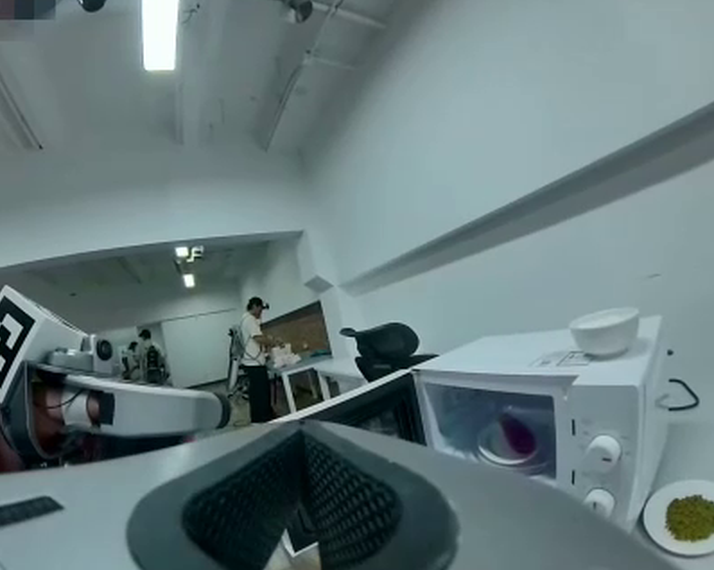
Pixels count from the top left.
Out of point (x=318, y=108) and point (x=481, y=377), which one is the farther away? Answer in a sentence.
Between point (x=481, y=377) and point (x=318, y=108), the one that lies farther from the camera is point (x=318, y=108).
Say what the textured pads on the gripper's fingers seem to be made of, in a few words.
Black rubber or soft plastic
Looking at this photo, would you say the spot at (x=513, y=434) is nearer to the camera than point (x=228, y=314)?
yep
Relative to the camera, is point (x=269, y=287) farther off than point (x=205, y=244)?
yep
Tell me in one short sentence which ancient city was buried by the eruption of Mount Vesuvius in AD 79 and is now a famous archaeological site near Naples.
The city was Pompeii.
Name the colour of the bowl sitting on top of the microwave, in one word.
White
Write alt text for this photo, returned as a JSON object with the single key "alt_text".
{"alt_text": "Wide-angle view past a gripper toward an open microwave with a bowl on top, a plate of food beside it, and people standing in the background of a large room."}
